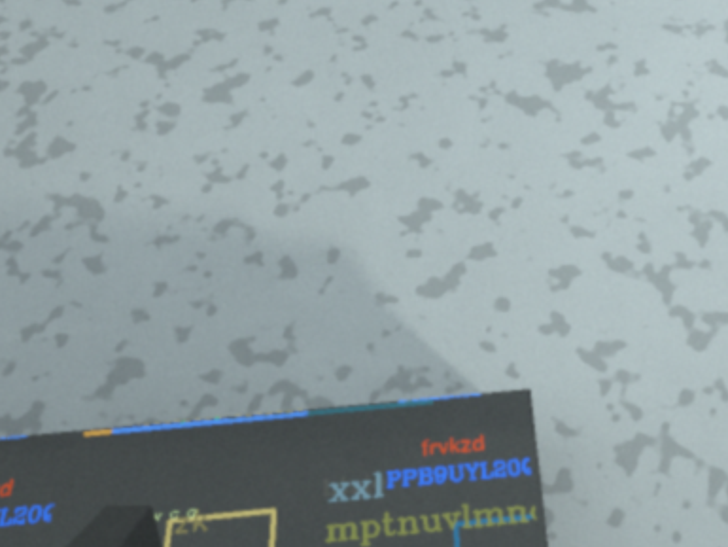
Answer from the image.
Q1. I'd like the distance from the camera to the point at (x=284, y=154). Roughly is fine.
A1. 10 inches

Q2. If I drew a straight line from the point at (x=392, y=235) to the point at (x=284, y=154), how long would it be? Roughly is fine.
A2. 2 inches

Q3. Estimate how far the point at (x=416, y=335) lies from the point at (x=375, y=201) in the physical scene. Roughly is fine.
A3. 2 inches

